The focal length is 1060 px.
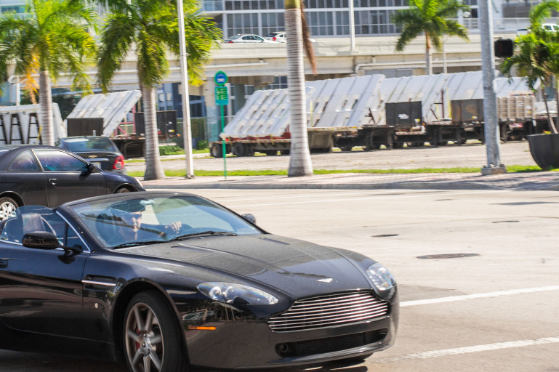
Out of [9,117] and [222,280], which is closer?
[222,280]

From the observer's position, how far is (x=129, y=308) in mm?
6778

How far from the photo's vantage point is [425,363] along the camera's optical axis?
7.32m

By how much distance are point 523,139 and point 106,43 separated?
1012 inches

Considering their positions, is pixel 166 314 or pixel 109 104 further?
pixel 109 104

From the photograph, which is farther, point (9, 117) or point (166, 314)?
point (9, 117)

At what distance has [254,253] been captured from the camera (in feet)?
23.1

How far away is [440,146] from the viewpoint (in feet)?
180

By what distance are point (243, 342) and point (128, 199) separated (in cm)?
195

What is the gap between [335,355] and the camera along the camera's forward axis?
6.57 metres

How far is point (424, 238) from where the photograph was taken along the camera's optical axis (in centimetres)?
1525

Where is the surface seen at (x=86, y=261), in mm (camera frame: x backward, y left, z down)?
(-7163, 1306, 508)

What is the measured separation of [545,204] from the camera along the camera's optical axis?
19.8 m

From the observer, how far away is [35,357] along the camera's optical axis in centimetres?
828

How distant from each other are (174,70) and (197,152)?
10.9 meters

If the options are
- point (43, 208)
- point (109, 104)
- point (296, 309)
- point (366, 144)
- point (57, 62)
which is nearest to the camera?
point (296, 309)

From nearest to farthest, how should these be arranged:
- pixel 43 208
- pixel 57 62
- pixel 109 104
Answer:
1. pixel 43 208
2. pixel 57 62
3. pixel 109 104

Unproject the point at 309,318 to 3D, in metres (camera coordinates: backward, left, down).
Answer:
(-6.47, -0.18, 0.80)

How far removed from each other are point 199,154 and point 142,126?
394 centimetres

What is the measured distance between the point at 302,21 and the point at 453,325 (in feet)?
90.1

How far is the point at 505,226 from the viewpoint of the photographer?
53.7ft

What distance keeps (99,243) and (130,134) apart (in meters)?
57.3

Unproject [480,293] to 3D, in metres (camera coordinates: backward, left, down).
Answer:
(-10.24, -1.92, 1.03)
